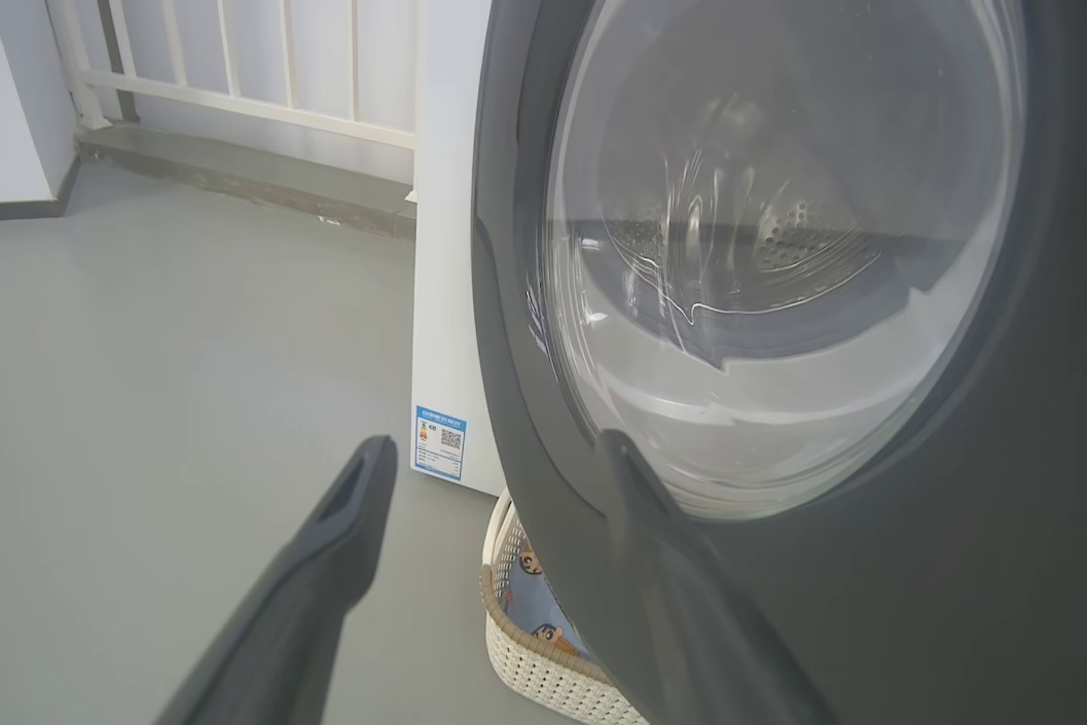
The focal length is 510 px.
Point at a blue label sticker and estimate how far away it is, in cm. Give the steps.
Pixel: (439, 443)
Endpoints: (413, 441), (464, 446)
Span in the image = √((464 − 413)² + (446 − 441)²) = 51 px
True span ≈ 6.7 cm
Depth = focal length × true span ÷ span in the image = 510 × 6.7 ÷ 51 = 67.0 cm
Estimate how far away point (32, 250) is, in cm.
98.9
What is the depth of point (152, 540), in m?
0.55
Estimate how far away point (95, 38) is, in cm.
119.1
